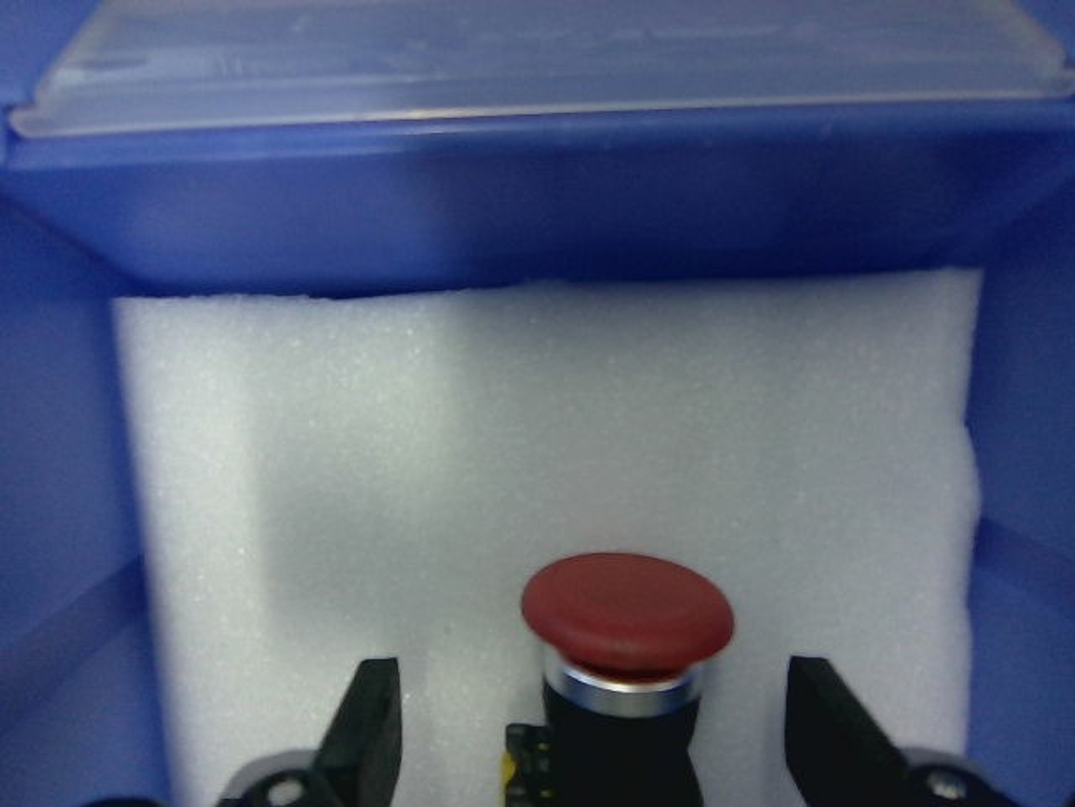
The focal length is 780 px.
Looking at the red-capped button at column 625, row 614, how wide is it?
Approximately 0.037 m

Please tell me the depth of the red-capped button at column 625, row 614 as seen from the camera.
Approximately 0.134 m

